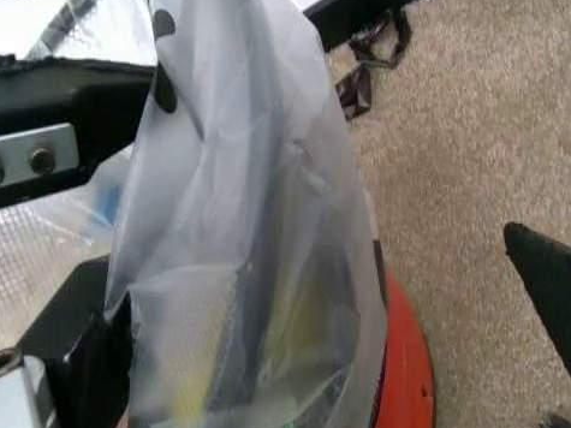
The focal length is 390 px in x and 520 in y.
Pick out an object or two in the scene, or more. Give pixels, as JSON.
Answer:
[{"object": "trash bin", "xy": [405, 397]}]

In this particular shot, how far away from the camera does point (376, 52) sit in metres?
0.44

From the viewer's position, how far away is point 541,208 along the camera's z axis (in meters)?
0.30

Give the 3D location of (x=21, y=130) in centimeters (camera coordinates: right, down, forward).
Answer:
(-5.9, -1.4, 8.9)

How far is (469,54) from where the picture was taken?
0.38 meters

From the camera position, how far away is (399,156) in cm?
38.3

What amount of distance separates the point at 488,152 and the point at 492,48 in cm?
8.5

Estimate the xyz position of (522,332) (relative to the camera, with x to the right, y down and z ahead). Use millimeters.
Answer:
(176, 66, 280)

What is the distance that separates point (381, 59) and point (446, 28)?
7.0 centimetres

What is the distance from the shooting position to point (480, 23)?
38.1 cm

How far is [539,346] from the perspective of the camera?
272 millimetres

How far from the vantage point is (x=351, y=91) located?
1.440 ft

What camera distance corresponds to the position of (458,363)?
296mm

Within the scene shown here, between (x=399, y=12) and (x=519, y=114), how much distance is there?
16.4 cm

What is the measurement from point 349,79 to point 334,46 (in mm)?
47

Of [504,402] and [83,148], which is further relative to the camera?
[504,402]

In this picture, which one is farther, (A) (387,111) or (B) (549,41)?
(A) (387,111)

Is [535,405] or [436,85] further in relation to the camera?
[436,85]
